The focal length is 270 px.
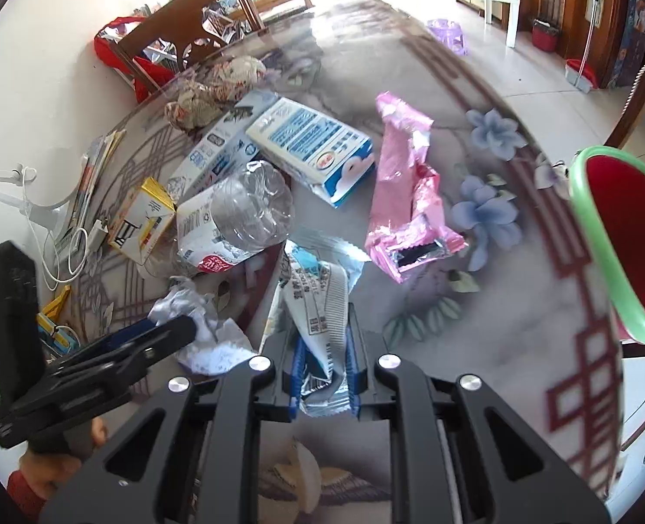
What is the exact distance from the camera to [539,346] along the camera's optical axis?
12.8 centimetres

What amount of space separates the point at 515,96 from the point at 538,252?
1.486 m

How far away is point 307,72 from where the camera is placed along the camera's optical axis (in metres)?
0.283

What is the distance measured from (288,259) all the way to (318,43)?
0.388 m

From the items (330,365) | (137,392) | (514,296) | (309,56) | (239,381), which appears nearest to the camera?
(239,381)

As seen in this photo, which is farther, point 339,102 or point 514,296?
point 339,102

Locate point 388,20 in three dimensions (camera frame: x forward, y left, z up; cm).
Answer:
(28.7, -10.7, 38.7)

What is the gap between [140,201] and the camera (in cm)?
16.6

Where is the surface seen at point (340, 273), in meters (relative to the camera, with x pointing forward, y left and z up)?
(0.101, -0.007, -0.004)

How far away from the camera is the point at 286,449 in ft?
0.525

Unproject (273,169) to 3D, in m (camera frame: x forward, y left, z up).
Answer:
(0.180, 0.035, 0.066)

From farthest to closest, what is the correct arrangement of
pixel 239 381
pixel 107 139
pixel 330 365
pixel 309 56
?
pixel 107 139
pixel 309 56
pixel 330 365
pixel 239 381

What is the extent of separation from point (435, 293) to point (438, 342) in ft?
0.106

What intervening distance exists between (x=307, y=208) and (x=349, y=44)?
27.5cm

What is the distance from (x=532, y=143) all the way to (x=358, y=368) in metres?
0.241

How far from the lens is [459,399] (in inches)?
2.41

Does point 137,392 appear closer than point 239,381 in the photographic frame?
No

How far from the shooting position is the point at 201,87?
0.274 m

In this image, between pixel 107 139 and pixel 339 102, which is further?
pixel 107 139

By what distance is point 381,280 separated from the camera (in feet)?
0.587

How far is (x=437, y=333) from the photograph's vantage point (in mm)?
157

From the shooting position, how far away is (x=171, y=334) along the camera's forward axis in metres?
0.131

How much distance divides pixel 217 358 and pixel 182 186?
0.167m
